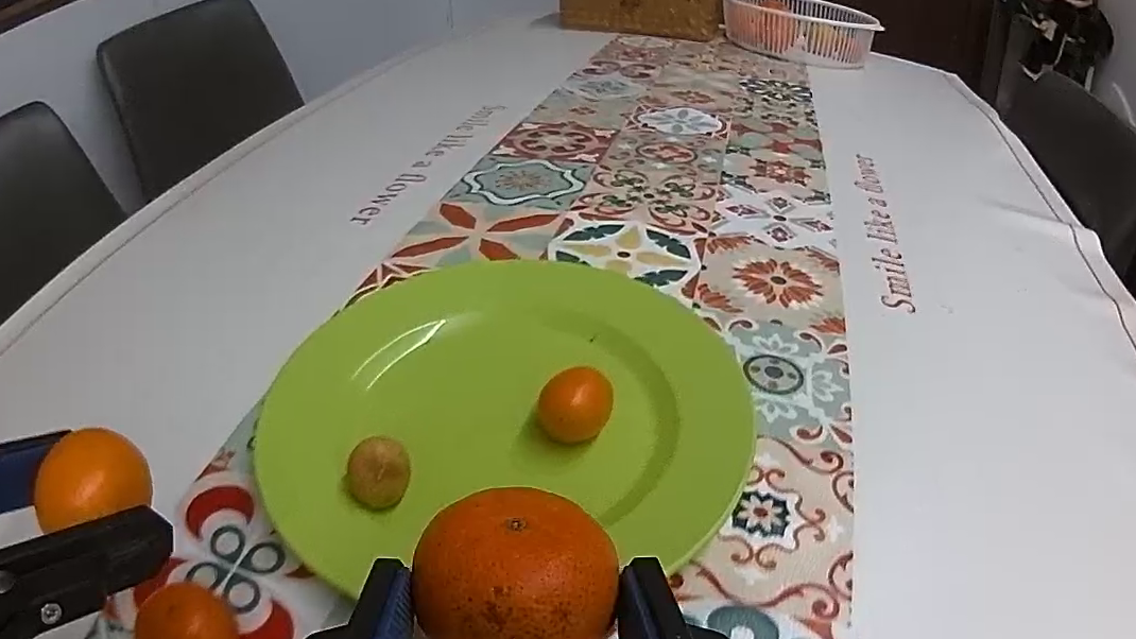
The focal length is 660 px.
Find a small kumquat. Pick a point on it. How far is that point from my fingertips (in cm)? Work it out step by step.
Where the fingertips would meet: at (522, 580), depth ~ 12.9 cm
Small kumquat: at (577, 402), depth ~ 26.8 cm
Forward = object depth - fingertip depth = 26.8 - 12.9 = 13.9 cm
Right of the fingertips ~ 2.4 cm
Down from the fingertips ~ -3.5 cm
Total distance = sqrt(forward**2 + right**2 + down**2) = sqrt(13.9**2 + 2.4**2 + (-3.5)**2) = 14.5 cm
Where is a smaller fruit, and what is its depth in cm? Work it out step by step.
Position in the image: (380, 471)
Edge pixels: (371, 512), (384, 436)
Apparent size = sqrt((384 - 371)**2 + (512 - 436)**2) = 77 px
Actual size ~ 3.1 cm
Distance = focal length * actual size / apparent size = 660 * 3.1 / 77 = 26.6 cm
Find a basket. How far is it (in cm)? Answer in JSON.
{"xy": [799, 29], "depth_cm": 76.3}
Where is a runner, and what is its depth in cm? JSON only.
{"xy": [720, 179], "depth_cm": 49.1}
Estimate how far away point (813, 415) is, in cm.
29.6
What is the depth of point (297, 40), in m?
1.262
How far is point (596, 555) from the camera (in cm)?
11.8
